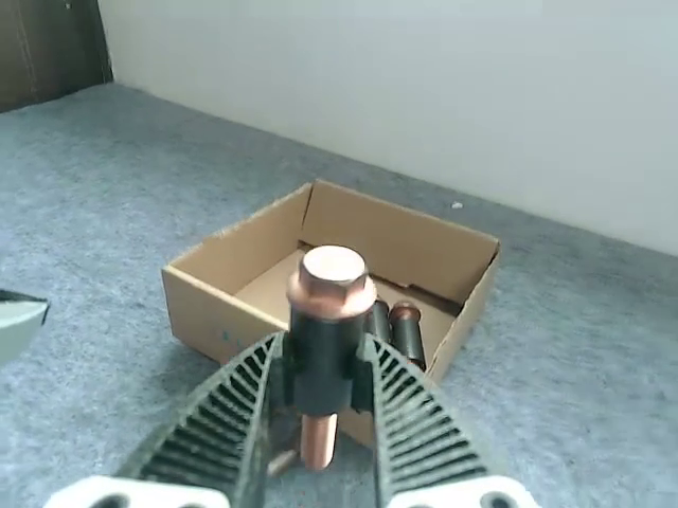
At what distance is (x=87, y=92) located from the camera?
2.230ft

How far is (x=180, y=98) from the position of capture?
64.8 cm

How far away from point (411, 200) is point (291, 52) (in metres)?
0.213

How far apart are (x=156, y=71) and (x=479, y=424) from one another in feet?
2.012

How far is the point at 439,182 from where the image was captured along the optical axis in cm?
50.0

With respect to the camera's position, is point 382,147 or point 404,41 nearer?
point 404,41

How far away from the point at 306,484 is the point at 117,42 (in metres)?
0.663

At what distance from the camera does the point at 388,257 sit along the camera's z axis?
35.1 cm

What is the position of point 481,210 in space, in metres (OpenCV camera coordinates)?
(0.125, -0.043, 0.460)

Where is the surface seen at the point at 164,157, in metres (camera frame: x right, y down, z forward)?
(-0.202, -0.106, 0.520)

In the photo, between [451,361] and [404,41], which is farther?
[404,41]

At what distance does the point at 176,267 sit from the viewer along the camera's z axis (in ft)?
0.897

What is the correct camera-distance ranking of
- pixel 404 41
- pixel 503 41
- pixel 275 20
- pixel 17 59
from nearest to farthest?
1. pixel 503 41
2. pixel 404 41
3. pixel 275 20
4. pixel 17 59

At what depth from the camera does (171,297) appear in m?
0.270

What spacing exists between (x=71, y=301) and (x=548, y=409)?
1.022ft

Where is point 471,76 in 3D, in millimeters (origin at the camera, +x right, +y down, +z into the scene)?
(109, -161, 432)

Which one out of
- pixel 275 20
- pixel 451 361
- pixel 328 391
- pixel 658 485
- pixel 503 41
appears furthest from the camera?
pixel 275 20

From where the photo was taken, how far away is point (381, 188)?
0.485 m

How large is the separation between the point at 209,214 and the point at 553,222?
317 mm

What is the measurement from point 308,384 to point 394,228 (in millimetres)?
237

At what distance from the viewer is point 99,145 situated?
0.535m

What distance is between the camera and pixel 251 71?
0.561 metres

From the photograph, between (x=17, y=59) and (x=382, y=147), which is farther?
(x=17, y=59)
